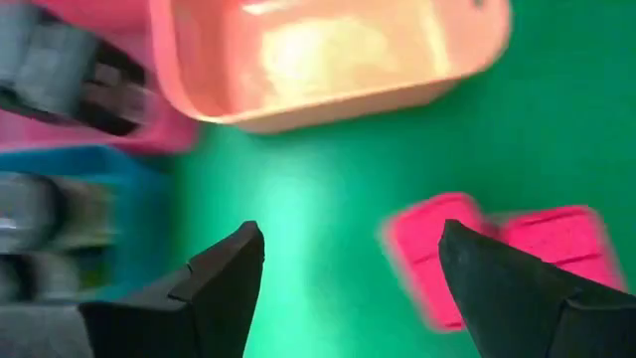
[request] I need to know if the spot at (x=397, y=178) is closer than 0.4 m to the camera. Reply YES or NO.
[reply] YES
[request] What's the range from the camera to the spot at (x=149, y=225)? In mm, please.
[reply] 239 mm
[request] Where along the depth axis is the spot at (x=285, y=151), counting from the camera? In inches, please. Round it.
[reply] 11 in
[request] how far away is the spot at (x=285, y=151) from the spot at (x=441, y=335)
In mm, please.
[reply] 192 mm
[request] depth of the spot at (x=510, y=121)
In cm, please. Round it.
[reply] 26 cm
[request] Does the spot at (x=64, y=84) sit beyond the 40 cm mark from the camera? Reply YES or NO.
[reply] NO
